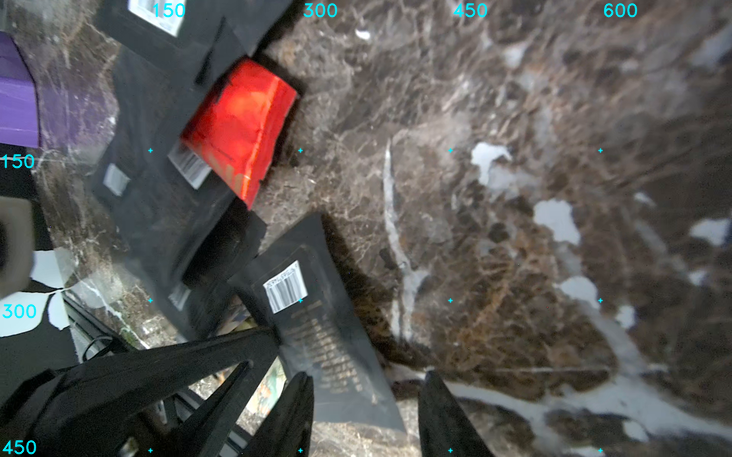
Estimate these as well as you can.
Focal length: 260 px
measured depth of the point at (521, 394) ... 8 centimeters
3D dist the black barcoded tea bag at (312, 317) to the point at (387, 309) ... 4 centimeters
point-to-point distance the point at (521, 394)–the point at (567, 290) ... 4 centimeters
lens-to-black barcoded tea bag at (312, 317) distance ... 12 centimeters
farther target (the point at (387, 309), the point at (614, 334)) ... the point at (387, 309)
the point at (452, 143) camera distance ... 8 centimeters
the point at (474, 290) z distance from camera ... 9 centimeters
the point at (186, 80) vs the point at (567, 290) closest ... the point at (567, 290)
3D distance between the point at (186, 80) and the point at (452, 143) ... 11 centimeters
